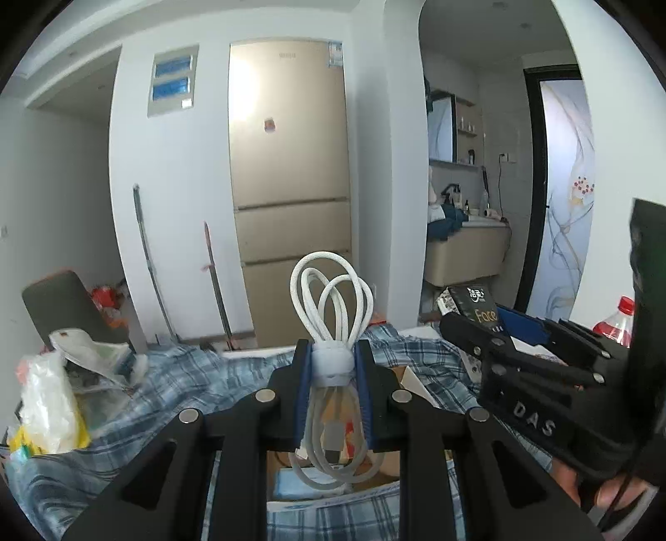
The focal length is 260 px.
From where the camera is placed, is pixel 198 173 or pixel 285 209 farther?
pixel 198 173

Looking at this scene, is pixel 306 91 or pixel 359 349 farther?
pixel 306 91

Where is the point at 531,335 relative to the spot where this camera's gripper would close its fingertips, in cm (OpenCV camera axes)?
(13.8, 0.3, 0.5)

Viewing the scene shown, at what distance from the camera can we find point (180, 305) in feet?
5.038

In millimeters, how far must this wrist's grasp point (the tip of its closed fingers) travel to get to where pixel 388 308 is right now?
1419

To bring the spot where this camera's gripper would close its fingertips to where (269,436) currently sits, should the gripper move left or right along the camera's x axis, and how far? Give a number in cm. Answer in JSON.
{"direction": "left", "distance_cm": 1.8}

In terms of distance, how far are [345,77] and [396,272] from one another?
4.468 feet

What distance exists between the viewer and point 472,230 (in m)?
1.427

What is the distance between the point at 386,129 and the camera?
1160 millimetres

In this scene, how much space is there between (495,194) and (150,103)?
2.675 metres

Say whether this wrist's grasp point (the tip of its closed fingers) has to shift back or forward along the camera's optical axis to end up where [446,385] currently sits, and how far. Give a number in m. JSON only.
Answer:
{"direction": "forward", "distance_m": 0.249}

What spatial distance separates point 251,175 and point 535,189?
1.924 m

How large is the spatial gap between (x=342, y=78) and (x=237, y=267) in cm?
125.8

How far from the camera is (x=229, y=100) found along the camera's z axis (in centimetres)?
80.7

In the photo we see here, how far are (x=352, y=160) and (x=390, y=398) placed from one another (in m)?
1.713

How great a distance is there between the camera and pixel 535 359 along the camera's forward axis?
0.085 metres

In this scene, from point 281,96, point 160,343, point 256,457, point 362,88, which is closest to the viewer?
point 256,457

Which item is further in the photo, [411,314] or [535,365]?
[411,314]

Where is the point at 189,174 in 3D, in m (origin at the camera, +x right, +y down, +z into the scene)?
(-0.867, -0.640, 1.272)

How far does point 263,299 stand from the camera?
117.3cm

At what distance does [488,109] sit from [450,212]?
50.55 inches

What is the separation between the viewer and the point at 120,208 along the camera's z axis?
118.2 centimetres

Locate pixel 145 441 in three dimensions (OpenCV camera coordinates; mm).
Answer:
(-255, 218, 223)

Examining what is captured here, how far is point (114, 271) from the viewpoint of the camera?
2411 millimetres

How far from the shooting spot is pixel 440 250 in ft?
4.740

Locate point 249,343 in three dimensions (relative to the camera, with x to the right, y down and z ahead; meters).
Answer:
(-0.572, 0.436, 1.665)

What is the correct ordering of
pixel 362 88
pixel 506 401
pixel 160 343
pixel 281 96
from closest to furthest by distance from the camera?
pixel 506 401 → pixel 281 96 → pixel 362 88 → pixel 160 343
